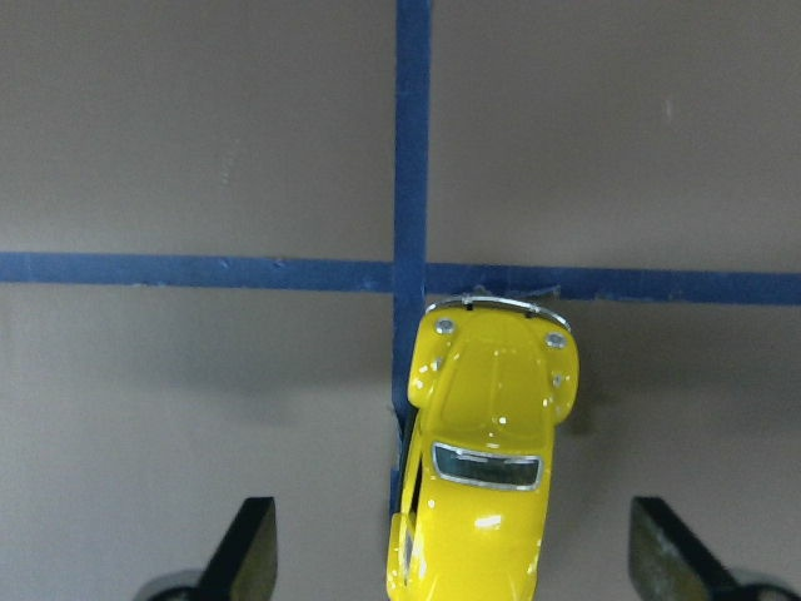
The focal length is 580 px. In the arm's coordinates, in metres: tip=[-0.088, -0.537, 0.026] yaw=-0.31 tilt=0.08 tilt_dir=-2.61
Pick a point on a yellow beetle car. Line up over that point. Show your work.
Yellow beetle car: pixel (488, 476)
Going straight down, the gripper lands at: (448, 510)
Error right in the picture ≈ 0.011 m
Error up in the picture ≈ 0.011 m
Picture right, in the arm's axes = (cos(yaw), sin(yaw)) = (cos(-0.31), sin(-0.31)) = (0.952, -0.305)
Picture up, in the arm's axes = (-sin(yaw), cos(yaw)) = (0.305, 0.952)
Move = error right * picture right + error up * picture up = 0.011 * (0.952, -0.305) + 0.011 * (0.305, 0.952) = (0.014, 0.007) m
Goal = tip + move = (-0.088, -0.537) + (0.014, 0.007) = (-0.074, -0.530) m
Length of the move = sqrt(0.014^2 + 0.007^2) = 0.016 m
Lined up before the move (within 0.02 m)? 0.016 < 0.02, so yes
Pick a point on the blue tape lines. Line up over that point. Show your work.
Blue tape lines: pixel (412, 150)
Going straight down, the gripper lands at: (448, 510)
Error right in the picture ≈ -0.010 m
Error up in the picture ≈ 0.099 m
Picture right, in the arm's axes = (cos(yaw), sin(yaw)) = (cos(-0.31), sin(-0.31)) = (0.952, -0.305)
Picture up, in the arm's axes = (-sin(yaw), cos(yaw)) = (0.305, 0.952)
Move = error right * picture right + error up * picture up = -0.010 * (0.952, -0.305) + 0.099 * (0.305, 0.952) = (0.021, 0.097) m
Goal = tip + move = (-0.088, -0.537) + (0.021, 0.097) = (-0.067, -0.440) m
Length of the move = sqrt(0.021^2 + 0.097^2) = 0.099 m
Lined up before the move (within 0.02 m)? 0.099 >= 0.02, so no
